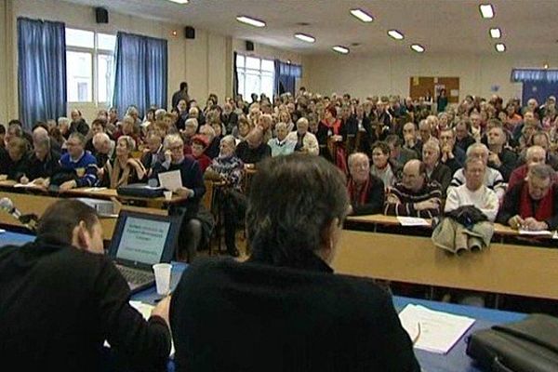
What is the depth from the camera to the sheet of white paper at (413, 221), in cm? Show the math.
Edges: (398, 221), (431, 222)
Real span across the line of sight ≈ 21.1 cm
Apparent span = √((431 - 398)² + (222 - 221)²) = 33 px
Focal length ≈ 660 px
Distance = focal length · real span / apparent span = 660 · 21.1 / 33 = 422.0 cm
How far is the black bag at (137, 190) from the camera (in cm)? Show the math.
Edges: (117, 188), (163, 191)
Real span across the line of sight ≈ 36.4 cm
Apparent span = √((163 - 117)² + (191 - 188)²) = 46 px
Distance = focal length · real span / apparent span = 660 · 36.4 / 46 = 522.3 cm
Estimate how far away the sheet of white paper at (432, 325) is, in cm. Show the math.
Edges: (398, 314), (467, 331)
Real span across the line of sight ≈ 21.8 cm
Apparent span = √((467 - 398)² + (331 - 314)²) = 71 px
Distance = focal length · real span / apparent span = 660 · 21.8 / 71 = 202.6 cm
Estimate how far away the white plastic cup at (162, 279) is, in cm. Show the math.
Edges: (162, 263), (162, 296)
Real span across the line of sight ≈ 11.7 cm
Apparent span = 296 - 263 = 33 px
Distance = focal length · real span / apparent span = 660 · 11.7 / 33 = 234.0 cm
